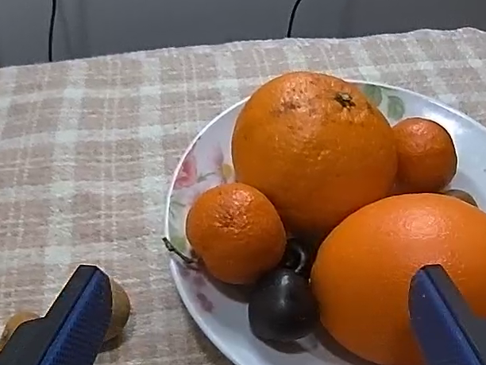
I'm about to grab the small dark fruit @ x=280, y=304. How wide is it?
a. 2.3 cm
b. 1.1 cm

a

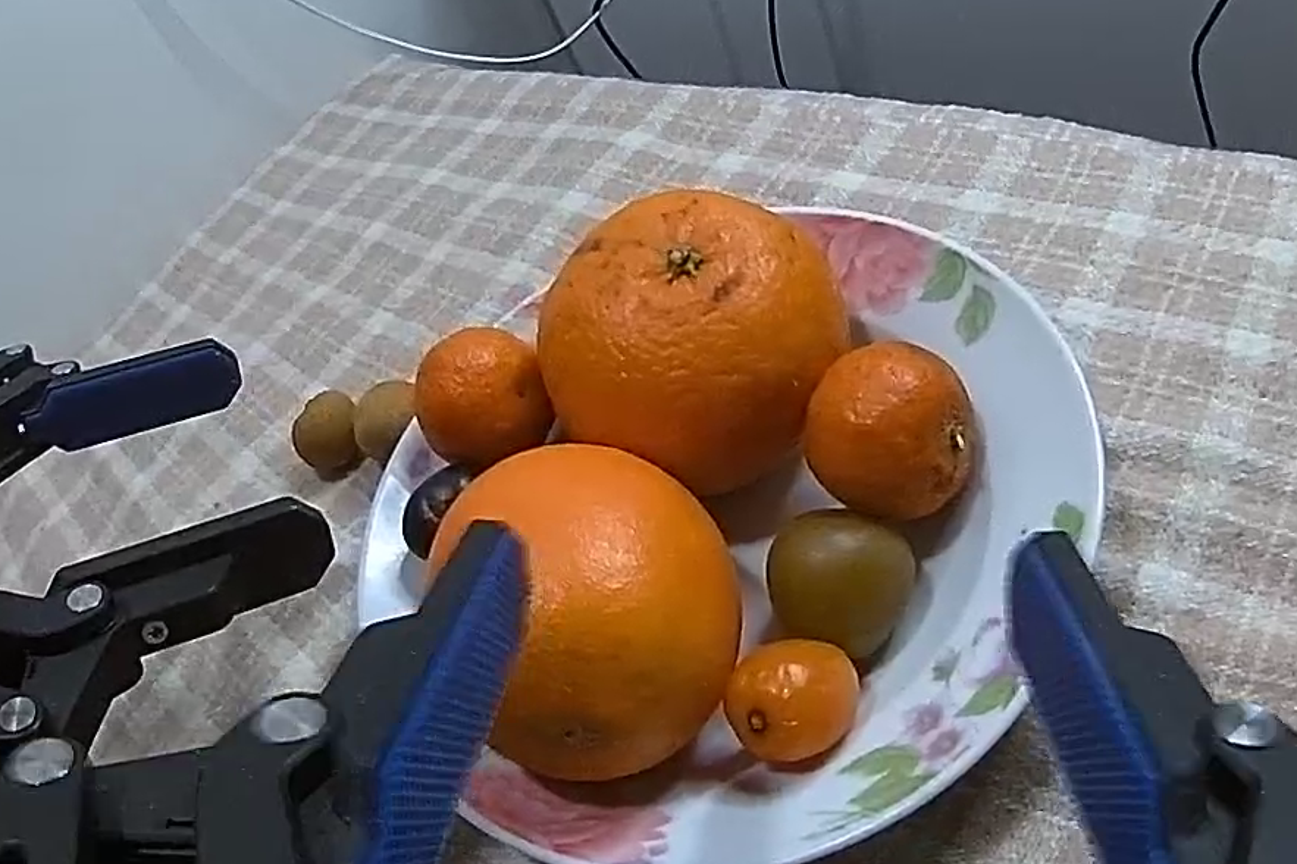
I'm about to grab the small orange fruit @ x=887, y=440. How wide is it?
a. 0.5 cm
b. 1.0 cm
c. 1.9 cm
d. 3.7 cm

d

